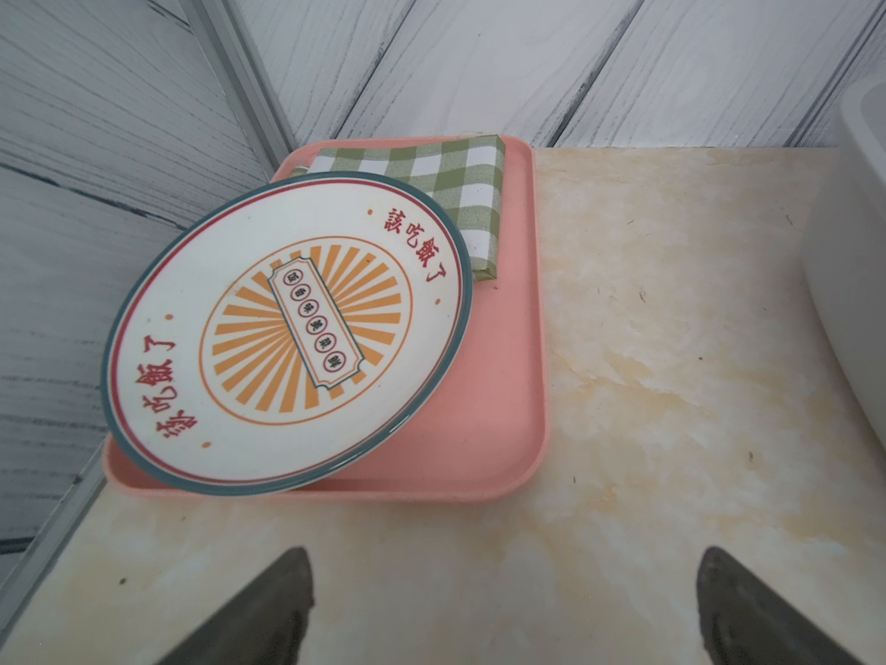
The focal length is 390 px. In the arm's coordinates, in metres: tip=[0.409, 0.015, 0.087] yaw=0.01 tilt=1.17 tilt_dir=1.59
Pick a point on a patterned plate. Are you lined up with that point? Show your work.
Patterned plate: at (284, 330)
Where the gripper would land if lowered vertically: (495, 605)
Offset right in the picture ≈ -0.122 m
Offset up in the picture ≈ 0.126 m
Picture right, in the arm's axes = (cos(yaw), sin(yaw)) = (cos(0.01), sin(0.01)) = (1.000, 0.010)
Picture up, in the arm's axes = (-sin(yaw), cos(yaw)) = (-0.010, 1.000)
Move = offset right × picture right + offset up × picture up = -0.122 × (1.000, 0.010) + 0.126 × (-0.010, 1.000) = (-0.123, 0.125) m
New position = tip + move = (0.409, 0.015) + (-0.123, 0.125) = (0.286, 0.140) m
Length of the move = √((-0.123)² + 0.125²) = 0.175 m
Lined up (within 0.02 m)? 0.175 ≥ 0.02, so no
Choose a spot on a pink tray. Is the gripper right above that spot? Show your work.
Pink tray: at (500, 421)
Where the gripper would land if lowered vertically: (495, 605)
Offset right in the picture ≈ 0.005 m
Offset up in the picture ≈ 0.074 m
Picture right, in the arm's axes = (cos(yaw), sin(yaw)) = (cos(0.01), sin(0.01)) = (1.000, 0.010)
Picture up, in the arm's axes = (-sin(yaw), cos(yaw)) = (-0.010, 1.000)
Move = offset right × picture right + offset up × picture up = 0.005 × (1.000, 0.010) + 0.074 × (-0.010, 1.000) = (0.004, 0.074) m
New position = tip + move = (0.409, 0.015) + (0.004, 0.074) = (0.413, 0.089) m
Length of the move = √(0.004² + 0.074²) = 0.074 m
Lined up (within 0.02 m)? 0.074 ≥ 0.02, so no
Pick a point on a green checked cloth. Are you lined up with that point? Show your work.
Green checked cloth: at (451, 181)
Where the gripper would land if lowered vertically: (495, 605)
Offset right in the picture ≈ -0.029 m
Offset up in the picture ≈ 0.257 m
Picture right, in the arm's axes = (cos(yaw), sin(yaw)) = (cos(0.01), sin(0.01)) = (1.000, 0.010)
Picture up, in the arm's axes = (-sin(yaw), cos(yaw)) = (-0.010, 1.000)
Move = offset right × picture right + offset up × picture up = -0.029 × (1.000, 0.010) + 0.257 × (-0.010, 1.000) = (-0.032, 0.257) m
New position = tip + move = (0.409, 0.015) + (-0.032, 0.257) = (0.377, 0.272) m
Length of the move = √((-0.032)² + 0.257²) = 0.259 m
Lined up (within 0.02 m)? 0.259 ≥ 0.02, so no
